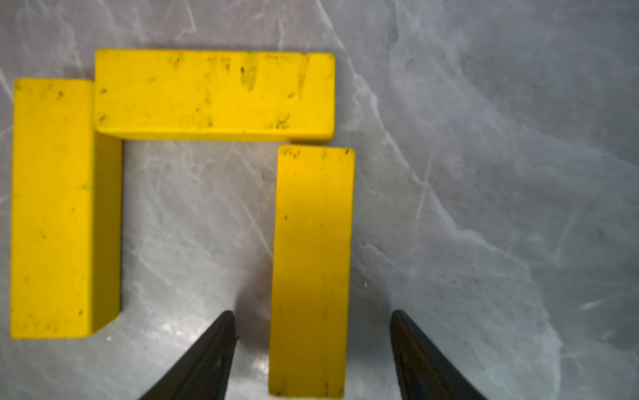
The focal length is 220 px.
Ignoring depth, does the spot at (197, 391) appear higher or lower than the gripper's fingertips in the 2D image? The spot at (197, 391) is lower in the 2D image.
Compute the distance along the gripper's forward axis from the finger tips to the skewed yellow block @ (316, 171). 18 mm along the approach axis.
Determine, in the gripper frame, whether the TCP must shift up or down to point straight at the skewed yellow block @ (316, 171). It's up.
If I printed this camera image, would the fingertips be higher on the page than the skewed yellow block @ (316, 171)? No.
